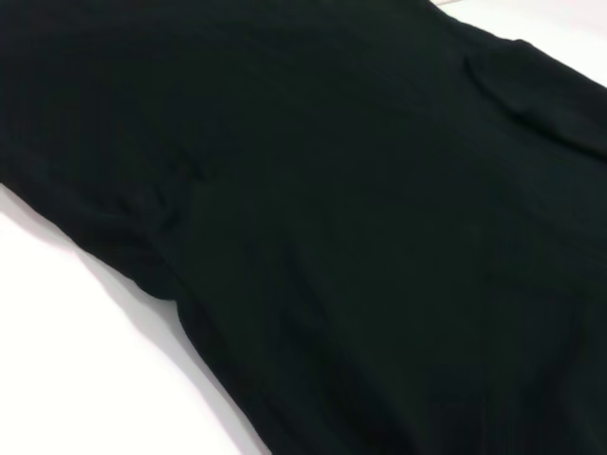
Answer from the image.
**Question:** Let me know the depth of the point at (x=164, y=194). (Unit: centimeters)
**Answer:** 33.5 centimeters

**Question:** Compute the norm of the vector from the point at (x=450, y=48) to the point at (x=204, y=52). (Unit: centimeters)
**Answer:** 23.6 centimeters

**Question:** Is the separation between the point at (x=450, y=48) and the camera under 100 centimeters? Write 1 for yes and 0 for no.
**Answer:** 1

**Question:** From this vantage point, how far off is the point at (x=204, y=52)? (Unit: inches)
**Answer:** 18.1 inches

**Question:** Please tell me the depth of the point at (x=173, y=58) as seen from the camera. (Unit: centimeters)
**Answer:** 44.6 centimeters

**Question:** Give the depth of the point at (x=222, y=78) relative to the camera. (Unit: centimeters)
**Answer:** 44.0 centimeters

